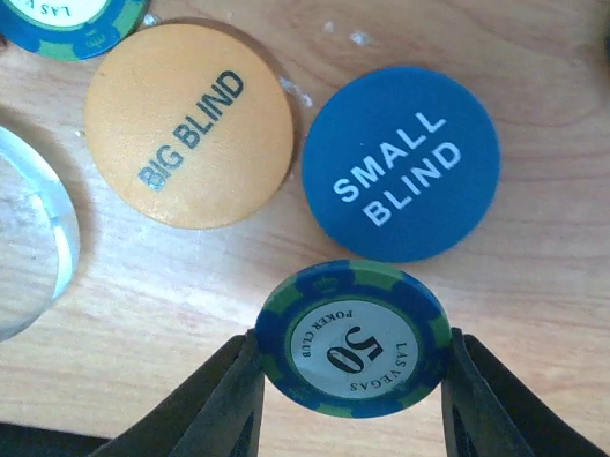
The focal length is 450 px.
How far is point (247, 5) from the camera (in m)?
0.101
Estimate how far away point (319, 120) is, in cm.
10.6
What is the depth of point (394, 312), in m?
0.085
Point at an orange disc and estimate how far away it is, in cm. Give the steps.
Pixel: (188, 118)
Edges: (86, 126), (292, 126)
Span in pixels = 292 - 86 = 206 px
Real span ≈ 4.8 cm
Depth = focal length · real span / span in pixels = 450 · 4.8 / 206 = 10.5 cm
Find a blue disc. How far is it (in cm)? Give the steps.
Pixel: (401, 154)
Edges: (303, 165), (499, 165)
Span in pixels = 499 - 303 = 196 px
Real span ≈ 4.8 cm
Depth = focal length · real span / span in pixels = 450 · 4.8 / 196 = 11.0 cm
